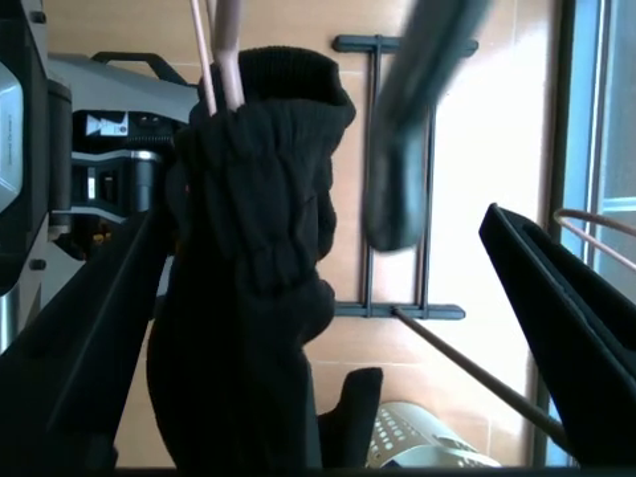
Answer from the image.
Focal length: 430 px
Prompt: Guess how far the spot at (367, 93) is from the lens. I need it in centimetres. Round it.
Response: 122 cm

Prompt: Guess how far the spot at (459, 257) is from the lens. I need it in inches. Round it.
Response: 50 in

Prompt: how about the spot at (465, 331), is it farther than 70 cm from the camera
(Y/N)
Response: Y

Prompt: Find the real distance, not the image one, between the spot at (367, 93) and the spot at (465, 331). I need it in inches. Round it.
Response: 29 in

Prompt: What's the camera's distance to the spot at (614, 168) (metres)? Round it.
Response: 1.25 m

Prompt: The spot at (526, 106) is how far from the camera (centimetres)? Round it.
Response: 125 cm

